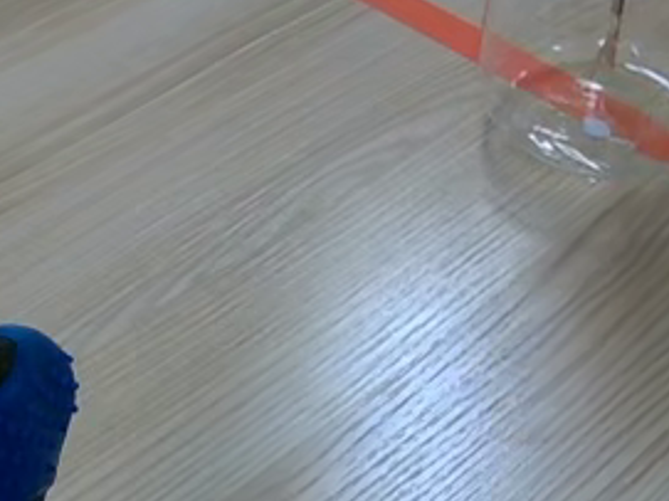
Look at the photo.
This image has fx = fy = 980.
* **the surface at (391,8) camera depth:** 448 millimeters.
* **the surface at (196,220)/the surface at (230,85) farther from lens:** The surface at (230,85).
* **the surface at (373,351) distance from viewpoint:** 309 millimeters.
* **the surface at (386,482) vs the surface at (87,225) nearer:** The surface at (386,482).
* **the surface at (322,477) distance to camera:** 278 millimeters.
